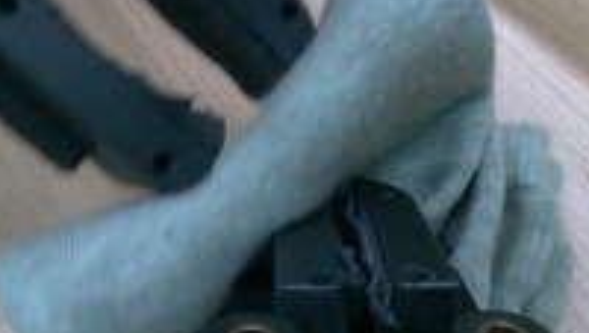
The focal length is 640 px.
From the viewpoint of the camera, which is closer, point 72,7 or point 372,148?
point 372,148

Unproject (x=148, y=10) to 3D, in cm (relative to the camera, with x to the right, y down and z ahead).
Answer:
(-3.6, -3.8, 15.9)

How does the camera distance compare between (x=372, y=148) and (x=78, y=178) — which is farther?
(x=78, y=178)

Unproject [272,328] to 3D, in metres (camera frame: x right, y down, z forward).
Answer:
(-0.002, 0.015, 0.060)

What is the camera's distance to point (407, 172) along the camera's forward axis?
8.7cm

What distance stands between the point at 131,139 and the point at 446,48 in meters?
0.040

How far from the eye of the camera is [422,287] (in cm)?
6.2

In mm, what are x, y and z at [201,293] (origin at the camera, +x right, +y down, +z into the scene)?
(-11, 15, 76)

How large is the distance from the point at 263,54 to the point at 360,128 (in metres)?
0.025

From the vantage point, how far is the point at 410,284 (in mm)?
63

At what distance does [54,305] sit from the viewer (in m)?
0.079

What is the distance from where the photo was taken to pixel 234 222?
0.080 metres

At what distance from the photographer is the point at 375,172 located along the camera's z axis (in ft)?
0.285

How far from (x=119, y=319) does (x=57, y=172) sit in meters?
0.070

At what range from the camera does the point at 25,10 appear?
0.077 metres

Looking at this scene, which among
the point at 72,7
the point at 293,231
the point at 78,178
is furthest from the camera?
the point at 72,7

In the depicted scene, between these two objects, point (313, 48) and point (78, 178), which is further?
point (78, 178)

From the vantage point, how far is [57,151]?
0.277 ft

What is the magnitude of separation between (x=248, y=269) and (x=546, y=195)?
1.93 inches

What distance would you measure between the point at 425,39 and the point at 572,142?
6.5cm

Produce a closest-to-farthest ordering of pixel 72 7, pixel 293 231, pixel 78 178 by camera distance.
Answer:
1. pixel 293 231
2. pixel 78 178
3. pixel 72 7

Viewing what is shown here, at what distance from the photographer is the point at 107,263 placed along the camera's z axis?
0.260 ft

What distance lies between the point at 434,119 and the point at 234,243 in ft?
0.103
